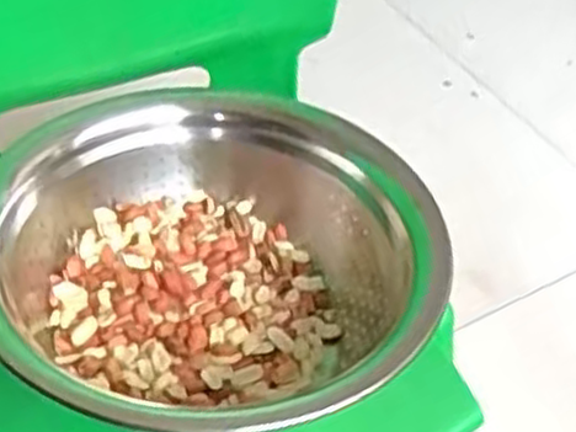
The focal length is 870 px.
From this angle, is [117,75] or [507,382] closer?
[117,75]

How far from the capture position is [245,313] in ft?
1.728

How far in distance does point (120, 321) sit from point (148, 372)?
36 millimetres

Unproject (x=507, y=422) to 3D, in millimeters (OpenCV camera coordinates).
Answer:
(208, 198, 852)

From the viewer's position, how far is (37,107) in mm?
543

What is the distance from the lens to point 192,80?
1.896 feet

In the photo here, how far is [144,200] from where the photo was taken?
0.571m

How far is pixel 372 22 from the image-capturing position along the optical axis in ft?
3.751

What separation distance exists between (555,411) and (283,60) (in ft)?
1.557

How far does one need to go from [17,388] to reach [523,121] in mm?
835

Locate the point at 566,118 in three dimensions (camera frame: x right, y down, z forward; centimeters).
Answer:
(35.5, -12.3, 117.4)

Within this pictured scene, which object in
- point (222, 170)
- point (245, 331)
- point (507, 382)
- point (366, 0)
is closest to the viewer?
point (245, 331)

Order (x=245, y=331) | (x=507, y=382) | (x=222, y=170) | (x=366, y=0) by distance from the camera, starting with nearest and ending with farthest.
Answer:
(x=245, y=331)
(x=222, y=170)
(x=507, y=382)
(x=366, y=0)

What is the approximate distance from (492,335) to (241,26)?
465mm

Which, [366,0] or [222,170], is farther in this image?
[366,0]

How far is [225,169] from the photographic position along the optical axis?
57.7 centimetres

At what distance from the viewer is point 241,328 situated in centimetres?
51.8

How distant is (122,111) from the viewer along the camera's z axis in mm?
560

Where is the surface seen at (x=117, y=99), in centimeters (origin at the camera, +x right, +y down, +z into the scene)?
(-11.1, -7.5, 56.1)

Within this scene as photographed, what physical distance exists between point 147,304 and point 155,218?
0.068m

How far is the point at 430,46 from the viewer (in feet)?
3.843

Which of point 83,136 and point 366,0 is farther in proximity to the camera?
point 366,0

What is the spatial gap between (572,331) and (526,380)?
79mm
